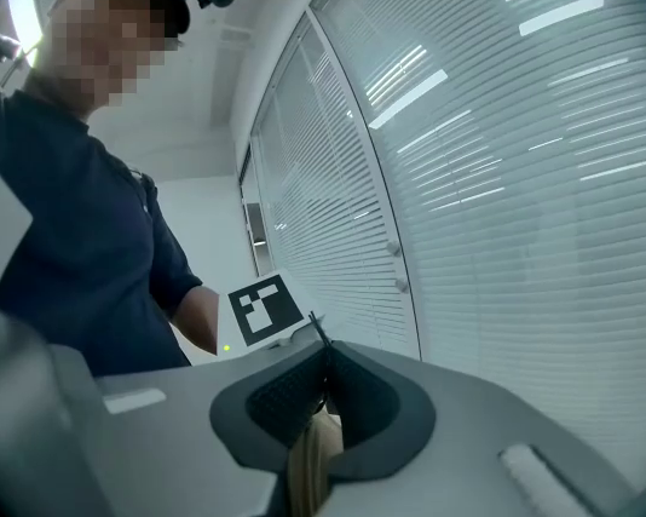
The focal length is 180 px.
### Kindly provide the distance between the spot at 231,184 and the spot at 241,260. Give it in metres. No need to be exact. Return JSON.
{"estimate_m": 1.00}

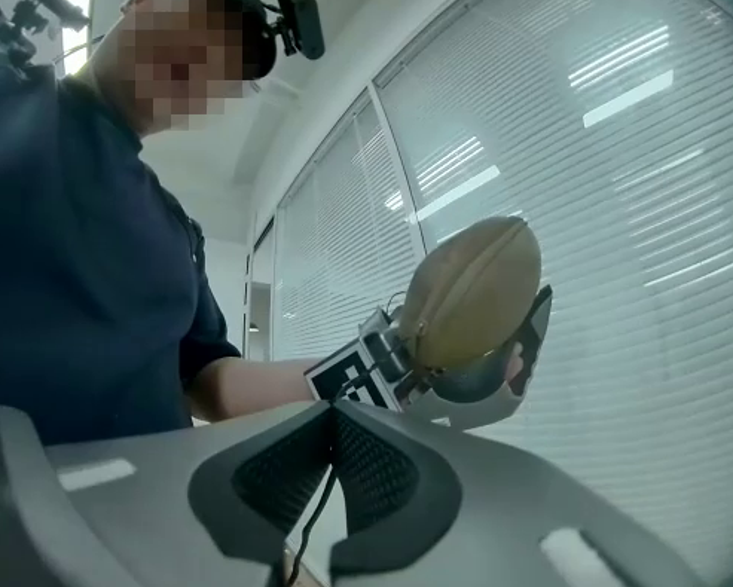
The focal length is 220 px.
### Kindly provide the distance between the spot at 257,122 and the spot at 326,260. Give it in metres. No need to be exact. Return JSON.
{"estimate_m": 1.92}

